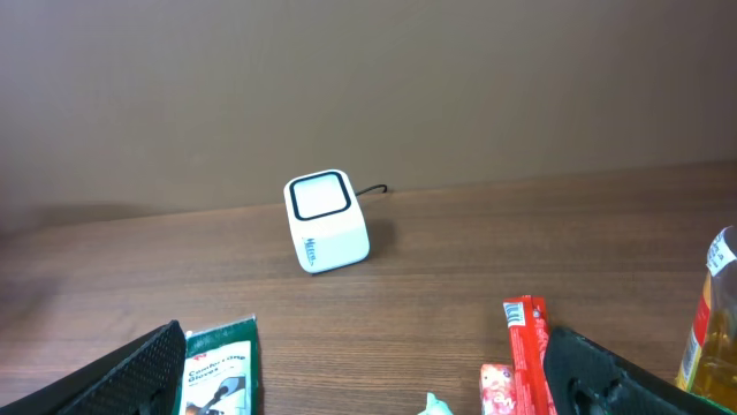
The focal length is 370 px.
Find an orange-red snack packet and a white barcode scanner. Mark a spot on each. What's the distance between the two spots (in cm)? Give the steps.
Orange-red snack packet: at (525, 311), depth ≈ 29.5 cm
White barcode scanner: at (324, 209), depth ≈ 46.7 cm
Gap across the image ≈ 19.6 cm
Depth gap = 46.7 - 29.5 = 17.2 cm
Total distance = sqrt(gap across the image^2 + depth gap^2) = sqrt(19.6^2 + 17.2^2) = 26.1 cm
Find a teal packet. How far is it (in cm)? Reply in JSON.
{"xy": [219, 386], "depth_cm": 32.7}
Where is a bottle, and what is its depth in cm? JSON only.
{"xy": [707, 374], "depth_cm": 19.3}
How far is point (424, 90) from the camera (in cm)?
56.3
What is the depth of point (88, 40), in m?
0.610
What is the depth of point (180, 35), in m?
0.582
